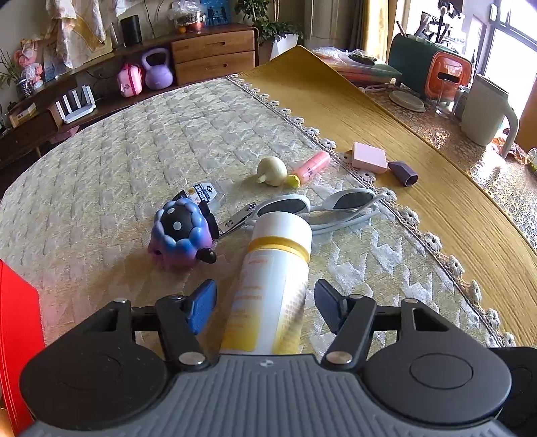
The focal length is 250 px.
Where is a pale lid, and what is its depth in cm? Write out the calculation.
Location: (278, 223)
Edge pixels: (255, 223), (312, 237)
Size in pixels = √((312 − 255)² + (237 − 223)²) = 59 px
Actual size ≈ 4.1 cm
Depth = focal length × actual size ÷ size in pixels = 250 × 4.1 ÷ 59 = 17.4 cm
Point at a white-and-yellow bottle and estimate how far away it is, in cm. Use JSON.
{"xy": [267, 308], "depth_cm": 13.0}
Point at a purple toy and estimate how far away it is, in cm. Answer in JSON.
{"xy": [181, 238], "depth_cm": 16.4}
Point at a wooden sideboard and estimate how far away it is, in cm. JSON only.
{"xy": [207, 53], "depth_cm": 119.3}
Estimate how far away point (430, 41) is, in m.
0.351
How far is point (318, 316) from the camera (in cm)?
16.9
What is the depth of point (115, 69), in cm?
124.6
